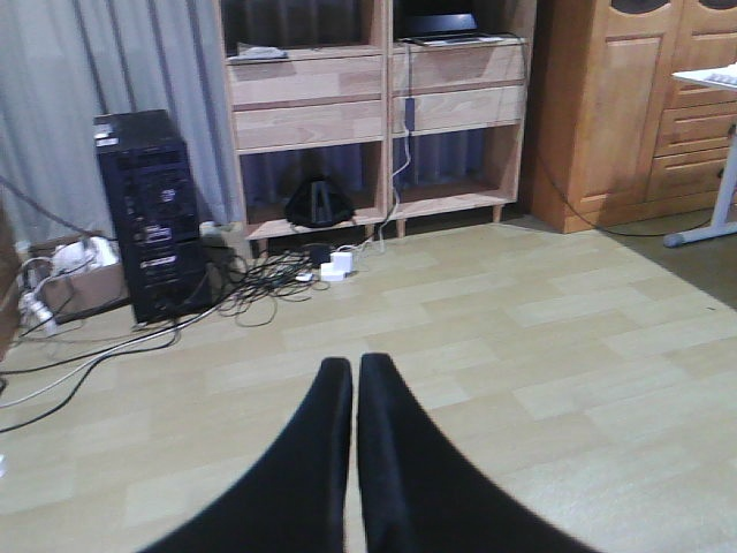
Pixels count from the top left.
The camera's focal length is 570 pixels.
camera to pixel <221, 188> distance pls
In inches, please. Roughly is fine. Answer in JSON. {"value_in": 99}
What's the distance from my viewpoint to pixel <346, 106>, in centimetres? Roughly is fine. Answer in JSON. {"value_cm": 209}
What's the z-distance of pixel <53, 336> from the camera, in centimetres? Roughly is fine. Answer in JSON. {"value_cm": 184}
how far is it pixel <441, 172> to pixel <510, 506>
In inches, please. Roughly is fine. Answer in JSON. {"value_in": 108}
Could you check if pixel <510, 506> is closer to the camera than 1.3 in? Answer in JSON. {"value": false}
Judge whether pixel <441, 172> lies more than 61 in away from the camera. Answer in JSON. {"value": true}
